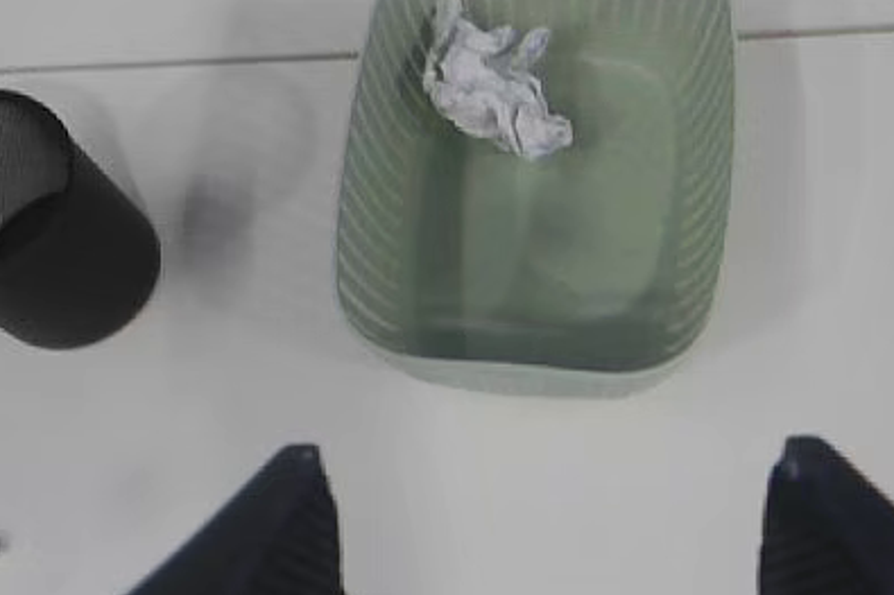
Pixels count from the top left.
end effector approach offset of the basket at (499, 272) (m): 0.369
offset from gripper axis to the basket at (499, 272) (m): left: 0.014, then down: 0.157
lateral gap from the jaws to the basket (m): left: 0.014
